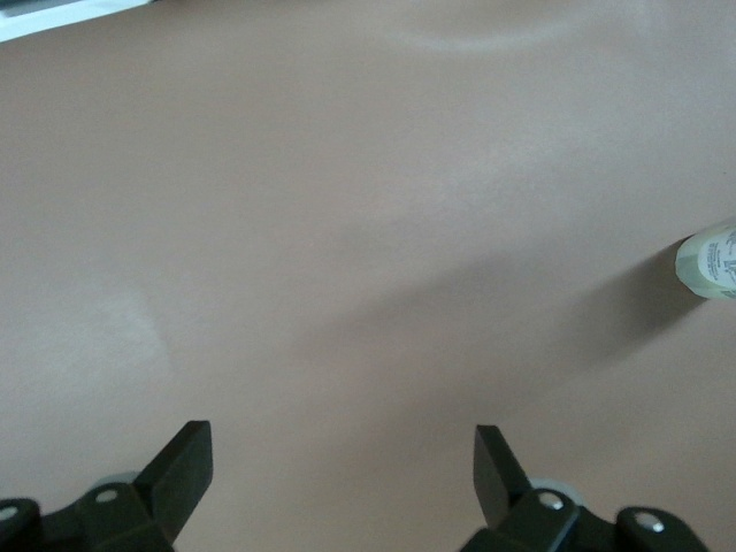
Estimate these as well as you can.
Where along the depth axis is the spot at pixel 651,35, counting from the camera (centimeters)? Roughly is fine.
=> 48 centimeters or so.
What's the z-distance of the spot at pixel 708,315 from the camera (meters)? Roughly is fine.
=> It's roughly 0.49 meters from the lens.
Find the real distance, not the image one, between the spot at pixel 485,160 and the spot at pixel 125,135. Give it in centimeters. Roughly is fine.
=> 33 centimeters
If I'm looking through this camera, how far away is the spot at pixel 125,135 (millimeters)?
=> 380 millimeters.
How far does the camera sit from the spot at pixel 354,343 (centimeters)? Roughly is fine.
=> Approximately 42 centimeters.
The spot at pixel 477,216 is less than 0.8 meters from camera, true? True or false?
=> true
